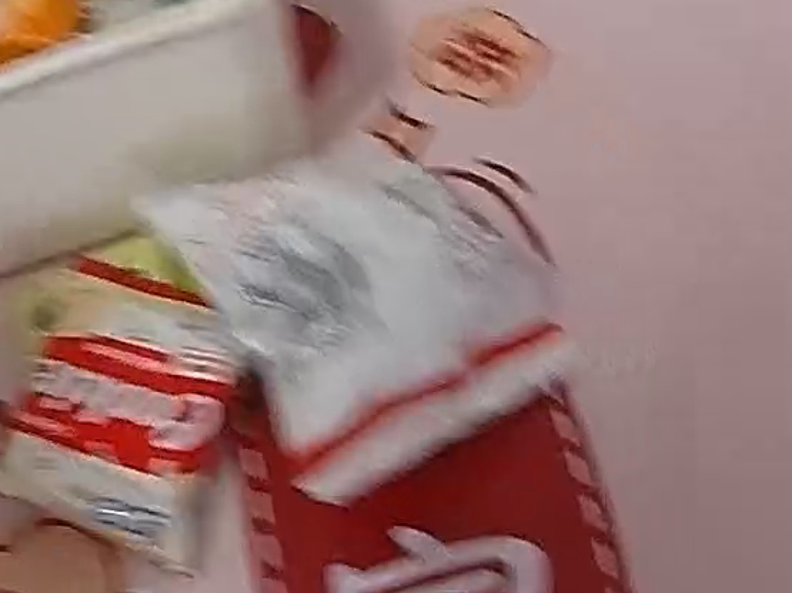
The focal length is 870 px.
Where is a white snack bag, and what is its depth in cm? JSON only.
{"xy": [393, 321], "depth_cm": 20.5}
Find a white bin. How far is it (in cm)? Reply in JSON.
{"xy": [27, 160], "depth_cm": 25.5}
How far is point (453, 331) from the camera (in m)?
0.211
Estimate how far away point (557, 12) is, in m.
0.317
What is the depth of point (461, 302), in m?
0.212
